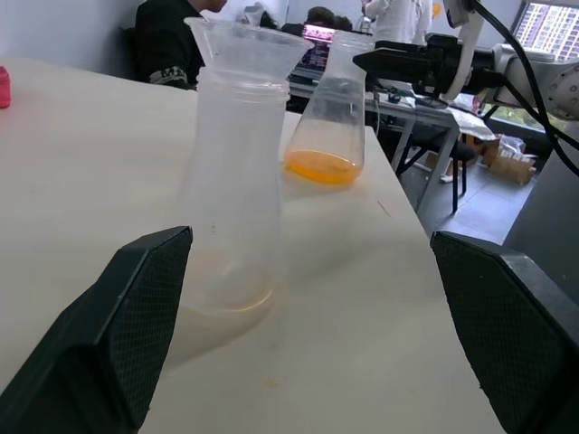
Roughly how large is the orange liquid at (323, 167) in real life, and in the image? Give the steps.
True size ~ 9.2 cm
Opposite edges: (286, 160), (358, 175)
Apparent size = sqrt((358 - 286)**2 + (175 - 160)**2) = 74 px
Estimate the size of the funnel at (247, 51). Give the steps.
True size ~ 4.7 cm
Opposite edges: (196, 42), (298, 61)
Apparent size = sqrt((298 - 196)**2 + (61 - 42)**2) = 104 px
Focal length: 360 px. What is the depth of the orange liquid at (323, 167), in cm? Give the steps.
Depth = focal length * true size / apparent size = 360 * 9.2 / 74 = 44.8 cm
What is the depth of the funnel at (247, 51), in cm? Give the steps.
Depth = focal length * true size / apparent size = 360 * 4.7 / 104 = 16.3 cm
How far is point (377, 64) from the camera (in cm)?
35.6
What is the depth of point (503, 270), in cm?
7.1
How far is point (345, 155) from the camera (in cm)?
42.4
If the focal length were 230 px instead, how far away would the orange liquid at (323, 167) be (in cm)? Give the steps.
Depth = focal length * true size / apparent size = 230 * 9.2 / 74 = 28.6 cm
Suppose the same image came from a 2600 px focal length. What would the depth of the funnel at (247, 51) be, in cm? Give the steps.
Depth = focal length * true size / apparent size = 2600 * 4.7 / 104 = 117.5 cm
